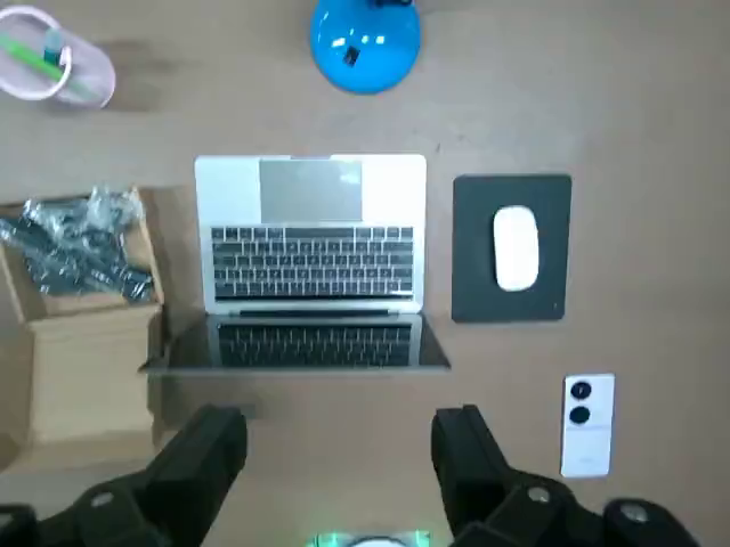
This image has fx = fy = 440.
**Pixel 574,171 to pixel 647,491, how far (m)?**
Estimated: 0.519 metres.

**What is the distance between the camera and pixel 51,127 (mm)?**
572 millimetres from the camera.

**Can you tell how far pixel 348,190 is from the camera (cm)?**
That's 59.2 centimetres.

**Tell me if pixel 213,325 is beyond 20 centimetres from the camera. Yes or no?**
Yes

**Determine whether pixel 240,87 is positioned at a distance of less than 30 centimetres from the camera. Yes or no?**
No

